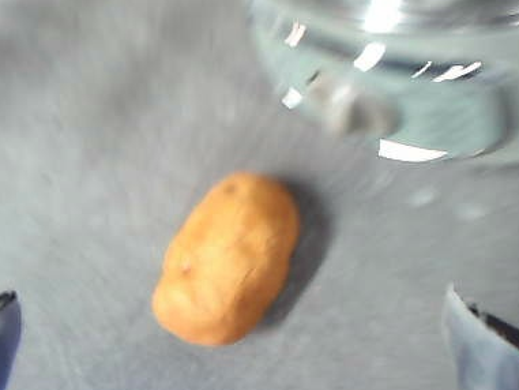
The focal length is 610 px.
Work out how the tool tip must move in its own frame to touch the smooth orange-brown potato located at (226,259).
0.3 inches to the left / 2.5 inches down / 5.6 inches forward

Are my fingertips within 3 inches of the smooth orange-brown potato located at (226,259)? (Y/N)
N

